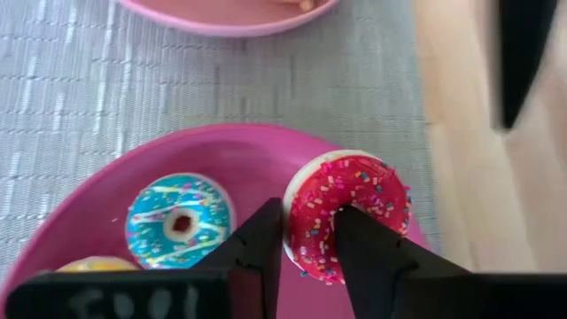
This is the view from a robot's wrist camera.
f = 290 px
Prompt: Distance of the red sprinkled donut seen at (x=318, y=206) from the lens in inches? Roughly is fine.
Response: Its depth is about 4 inches.

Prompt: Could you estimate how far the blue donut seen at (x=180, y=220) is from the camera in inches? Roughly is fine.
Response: Around 5 inches.

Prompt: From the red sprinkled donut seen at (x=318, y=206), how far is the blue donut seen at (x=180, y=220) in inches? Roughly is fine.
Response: My estimate is 3 inches.

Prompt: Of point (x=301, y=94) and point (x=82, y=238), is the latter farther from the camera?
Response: no

